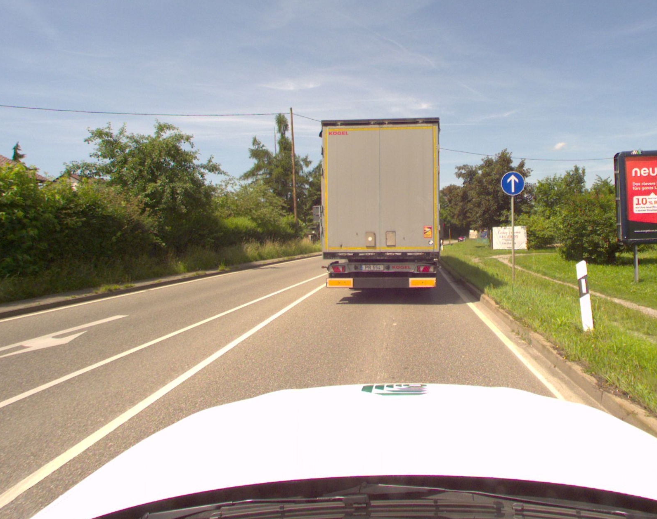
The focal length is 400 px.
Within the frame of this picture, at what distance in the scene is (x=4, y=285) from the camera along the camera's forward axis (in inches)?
409

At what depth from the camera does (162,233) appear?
17.0m

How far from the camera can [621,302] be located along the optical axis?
857cm

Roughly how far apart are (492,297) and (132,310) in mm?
7470

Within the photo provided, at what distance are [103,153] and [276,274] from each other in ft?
27.8

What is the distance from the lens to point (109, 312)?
9.00 metres

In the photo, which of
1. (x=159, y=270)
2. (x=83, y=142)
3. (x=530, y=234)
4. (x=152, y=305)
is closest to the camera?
(x=152, y=305)

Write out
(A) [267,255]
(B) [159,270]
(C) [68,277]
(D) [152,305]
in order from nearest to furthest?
1. (D) [152,305]
2. (C) [68,277]
3. (B) [159,270]
4. (A) [267,255]

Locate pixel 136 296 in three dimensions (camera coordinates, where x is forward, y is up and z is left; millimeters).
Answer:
(11111, -893, 4741)

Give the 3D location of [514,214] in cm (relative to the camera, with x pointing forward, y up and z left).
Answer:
(3219, 376, -1603)

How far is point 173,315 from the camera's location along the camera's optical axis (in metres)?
8.39

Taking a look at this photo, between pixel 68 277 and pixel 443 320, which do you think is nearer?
pixel 443 320

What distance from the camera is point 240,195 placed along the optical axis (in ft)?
92.6

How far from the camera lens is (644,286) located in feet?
34.2

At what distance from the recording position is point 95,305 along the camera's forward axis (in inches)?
398

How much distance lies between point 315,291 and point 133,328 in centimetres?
464

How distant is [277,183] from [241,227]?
17388 mm

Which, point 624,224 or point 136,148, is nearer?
point 624,224

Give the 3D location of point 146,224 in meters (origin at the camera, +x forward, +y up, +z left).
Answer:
(15.63, 1.32, 6.42)

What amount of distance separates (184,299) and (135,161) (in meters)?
8.93

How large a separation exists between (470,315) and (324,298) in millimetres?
3524

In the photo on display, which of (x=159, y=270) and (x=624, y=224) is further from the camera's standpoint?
(x=159, y=270)

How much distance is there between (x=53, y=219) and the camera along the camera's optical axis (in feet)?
37.8
